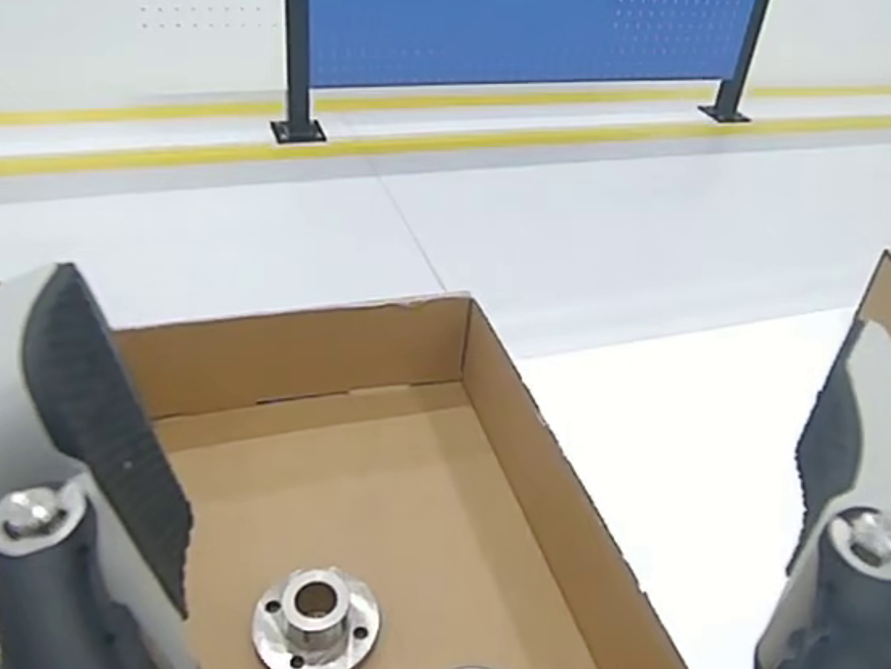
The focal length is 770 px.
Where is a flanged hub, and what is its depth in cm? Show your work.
Location: (319, 629)
Endpoints: (252, 627), (381, 627)
Apparent size = 381 - 252 = 129 px
True size ≈ 5.8 cm
Distance from the camera = focal length · true size / apparent size = 770 · 5.8 / 129 = 34.6 cm
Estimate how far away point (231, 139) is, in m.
2.10
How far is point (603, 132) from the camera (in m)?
2.44
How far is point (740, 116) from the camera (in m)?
2.66
